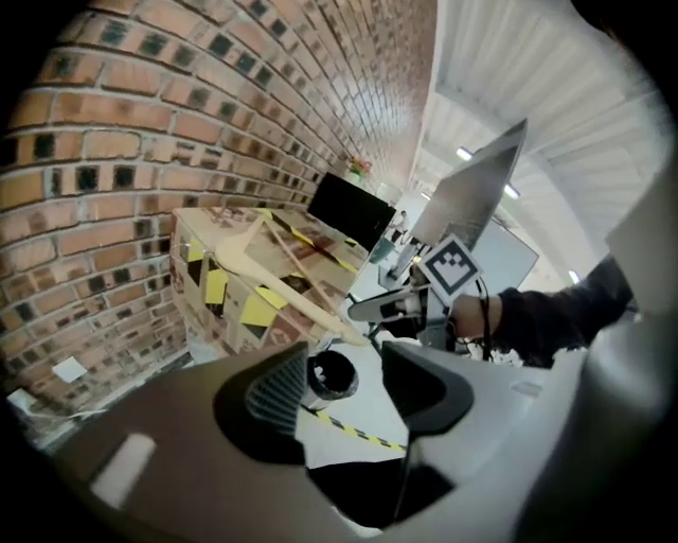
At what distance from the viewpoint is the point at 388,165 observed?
1.642m

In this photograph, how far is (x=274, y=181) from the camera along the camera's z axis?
0.515m

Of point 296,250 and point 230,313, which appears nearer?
point 230,313

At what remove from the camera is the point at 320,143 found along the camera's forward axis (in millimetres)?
568

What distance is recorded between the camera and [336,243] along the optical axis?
0.618 metres

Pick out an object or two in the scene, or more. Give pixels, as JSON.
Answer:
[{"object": "hanger", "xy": [278, 283]}]

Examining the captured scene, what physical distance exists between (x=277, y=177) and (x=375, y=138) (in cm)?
87.5

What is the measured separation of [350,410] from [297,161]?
4.698ft

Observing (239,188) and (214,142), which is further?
(239,188)

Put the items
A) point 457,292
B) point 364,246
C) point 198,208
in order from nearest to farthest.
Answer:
point 457,292 → point 198,208 → point 364,246

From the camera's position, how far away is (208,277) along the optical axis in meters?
0.230

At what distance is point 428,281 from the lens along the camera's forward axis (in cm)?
17.4

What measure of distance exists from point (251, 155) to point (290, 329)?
0.481 meters

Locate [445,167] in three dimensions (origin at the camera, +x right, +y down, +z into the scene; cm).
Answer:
(246.2, -240.2, 296.7)

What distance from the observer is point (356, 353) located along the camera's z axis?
127.1 centimetres

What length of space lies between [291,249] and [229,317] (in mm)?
211

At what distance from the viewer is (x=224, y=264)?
20.8cm

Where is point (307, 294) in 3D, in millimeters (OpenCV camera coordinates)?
(-57, 44, 269)
